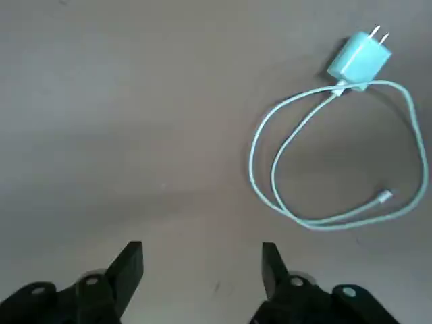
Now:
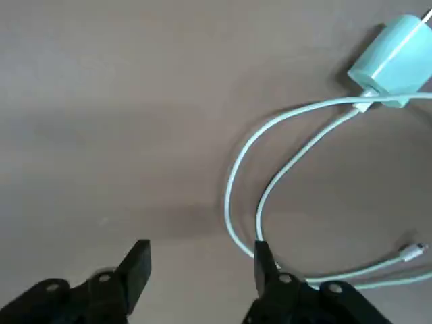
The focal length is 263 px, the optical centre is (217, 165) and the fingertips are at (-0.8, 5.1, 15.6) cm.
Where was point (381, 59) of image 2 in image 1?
[345, 61]
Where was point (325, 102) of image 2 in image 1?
[312, 90]
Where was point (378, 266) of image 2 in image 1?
[363, 207]
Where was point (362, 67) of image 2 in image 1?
[335, 66]
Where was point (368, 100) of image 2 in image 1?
[341, 87]
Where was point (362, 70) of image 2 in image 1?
[335, 68]
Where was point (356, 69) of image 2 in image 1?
[332, 68]
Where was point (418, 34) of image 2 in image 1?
[369, 44]
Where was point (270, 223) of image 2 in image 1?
[282, 179]
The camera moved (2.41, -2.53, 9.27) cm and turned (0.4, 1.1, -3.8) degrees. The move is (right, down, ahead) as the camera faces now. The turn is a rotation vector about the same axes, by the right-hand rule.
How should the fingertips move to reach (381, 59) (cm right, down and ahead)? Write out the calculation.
In image 1: (345, 61)
Lens distortion: small
Without the rotation = (345, 61) rotated by (-0.4, -1.1, 3.8) degrees = (345, 73)
Disparity in x = 345 − 381 = -36 px
Pixels from centre = 345 − 217 = 128 px
Depth = (focal length × move right − pixels from centre × move ahead) ÷ disparity = (263 × 2.41 − 128 × 9.27) ÷ (-36) = (633.83 − 1186.56) ÷ (-36) = -552.73 ÷ (-36) = 15.4 cm
Right of the camera = (x − centre x) × depth ÷ focal length = (381 − 217) × 15.4 ÷ 263 = 9.6 cm
Down from the camera = (y − centre y) × depth ÷ focal length = (59 − 165) × 15.4 ÷ 263 = -6.2 cm
Offset = (right, down, depth) − fingertips = (9.6, -6.2, 15.4) − (-0.8, 5.1, 15.6) = (10.4, -11.3, -0.2) cm
Between the fingers? no
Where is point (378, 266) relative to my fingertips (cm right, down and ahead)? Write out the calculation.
In image 1: (363, 207)
Lens distortion: small
Without the rotation = (363, 207) rotated by (-0.4, -1.1, 3.8) degrees = (354, 218)
Disparity in y = 218 − 266 = -48 px
Pixels from centre = 218 − 165 = 53 px
Depth = (focal length × move down − pixels from centre × move ahead) ÷ disparity = (263 × (-2.53) − 53 × 9.27) ÷ (-48) = (-665.39 − 491.31) ÷ (-48) = -1156.7 ÷ (-48) = 24.1 cm
Right of the camera ≈ 14.9 cm
Down from the camera ≈ 9.4 cm
Offset = (right, down, depth) − fingertips = (14.9, 9.4, 24.1) − (-0.8, 5.1, 15.6) = (15.7, 4.3, 8.5) cm
Between the fingers? no
